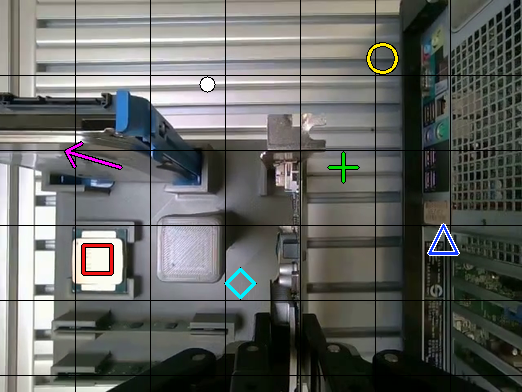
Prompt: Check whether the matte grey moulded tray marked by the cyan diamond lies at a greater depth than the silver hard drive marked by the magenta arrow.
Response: yes

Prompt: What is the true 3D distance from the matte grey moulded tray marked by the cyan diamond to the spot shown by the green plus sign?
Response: 13.5 centimeters

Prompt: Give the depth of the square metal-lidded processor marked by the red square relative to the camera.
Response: 26.3 centimeters

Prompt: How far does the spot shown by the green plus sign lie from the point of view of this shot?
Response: 28.5 centimeters

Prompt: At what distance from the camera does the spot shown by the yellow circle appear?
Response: 28.6 centimeters

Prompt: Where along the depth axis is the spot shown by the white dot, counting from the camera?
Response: 28.8 centimeters

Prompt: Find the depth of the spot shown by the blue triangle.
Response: 26.1 centimeters

